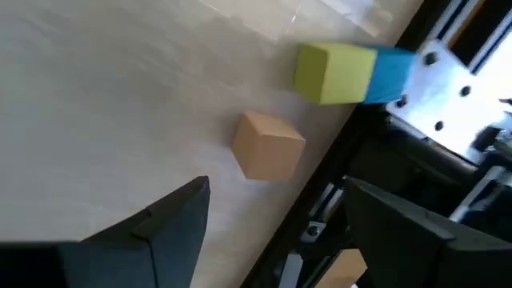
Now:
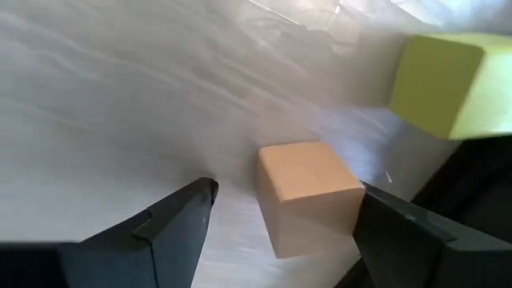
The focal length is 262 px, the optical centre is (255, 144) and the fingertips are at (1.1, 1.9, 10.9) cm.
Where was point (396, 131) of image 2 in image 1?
[303, 110]
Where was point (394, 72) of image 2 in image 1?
[295, 65]
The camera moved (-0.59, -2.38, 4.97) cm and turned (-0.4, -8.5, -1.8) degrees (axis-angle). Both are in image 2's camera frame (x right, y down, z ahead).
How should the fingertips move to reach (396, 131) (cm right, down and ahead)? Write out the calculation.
In image 1: (303, 110)
Lens distortion: small
Without the rotation = (303, 110) rotated by (0.4, 8.5, 1.8) degrees = (346, 109)
Disparity in x = 346 − 396 = -50 px
Pixels from centre = 346 − 255 = 91 px
Depth = (focal length × move right − pixels from centre × move ahead) ÷ disparity = (262 × (-0.59) − 91 × 4.97) ÷ (-50) = (-154.58 − 452.27) ÷ (-50) = -606.85 ÷ (-50) = 12.1 cm
Right of the camera = (x − centre x) × depth ÷ focal length = (396 − 255) × 12.1 ÷ 262 = 6.5 cm
Down from the camera = (y − centre y) × depth ÷ focal length = (131 − 144) × 12.1 ÷ 262 = -0.6 cm
From the fingertips = (right, down, depth) − fingertips = (6.5, -0.6, 12.1) − (1.1, 1.9, 10.9) = (5.4, -2.5, 1.2) cm
If I closed now, would that point be between the fingertips? no
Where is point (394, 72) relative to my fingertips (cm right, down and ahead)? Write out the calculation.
In image 1: (295, 65)
Lens distortion: small
Without the rotation = (295, 65) rotated by (0.4, 8.5, 1.8) degrees = (339, 62)
Disparity in x = 339 − 394 = -55 px
Pixels from centre = 339 − 255 = 84 px
Depth = (focal length × move right − pixels from centre × move ahead) ÷ disparity = (262 × (-0.59) − 84 × 4.97) ÷ (-55) = (-154.58 − 417.48) ÷ (-55) = -572.06 ÷ (-55) = 10.4 cm
Right of the camera = (x − centre x) × depth ÷ focal length = (394 − 255) × 10.4 ÷ 262 = 5.5 cm
Down from the camera = (y − centre y) × depth ÷ focal length = (72 − 144) × 10.4 ÷ 262 = -2.9 cm
From the fingertips = (right, down, depth) − fingertips = (5.5, -2.9, 10.4) − (1.1, 1.9, 10.9) = (4.4, -4.8, -0.5) cm
If I closed now, would that point be between the fingertips? no
